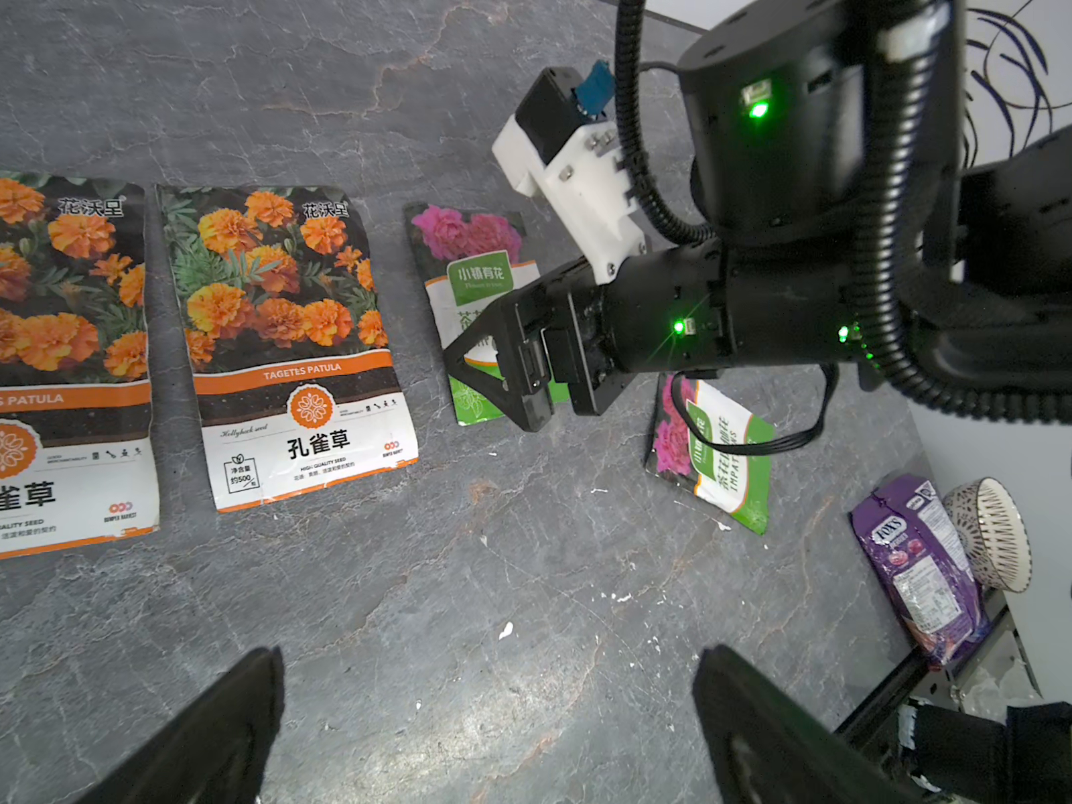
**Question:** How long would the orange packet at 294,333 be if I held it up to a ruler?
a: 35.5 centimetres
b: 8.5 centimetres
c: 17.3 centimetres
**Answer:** c

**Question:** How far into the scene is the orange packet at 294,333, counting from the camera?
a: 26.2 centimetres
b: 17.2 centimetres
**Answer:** a

